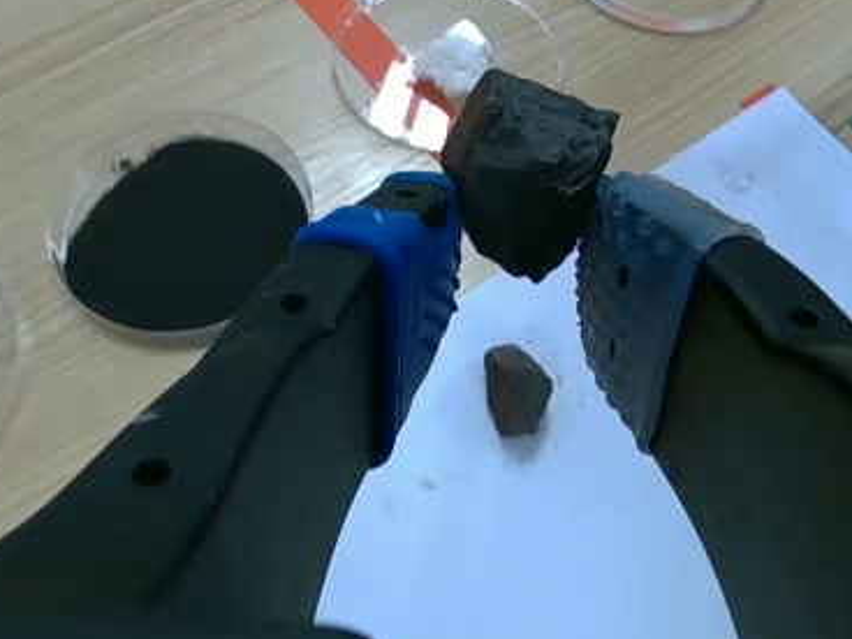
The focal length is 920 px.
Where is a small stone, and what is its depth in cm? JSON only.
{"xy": [515, 387], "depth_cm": 26.6}
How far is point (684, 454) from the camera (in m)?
0.119
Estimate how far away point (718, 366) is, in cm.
10.9
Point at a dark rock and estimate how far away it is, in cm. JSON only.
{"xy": [529, 172], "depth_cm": 13.3}
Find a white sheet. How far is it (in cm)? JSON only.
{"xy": [466, 526], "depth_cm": 26.1}
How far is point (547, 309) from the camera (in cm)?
30.0
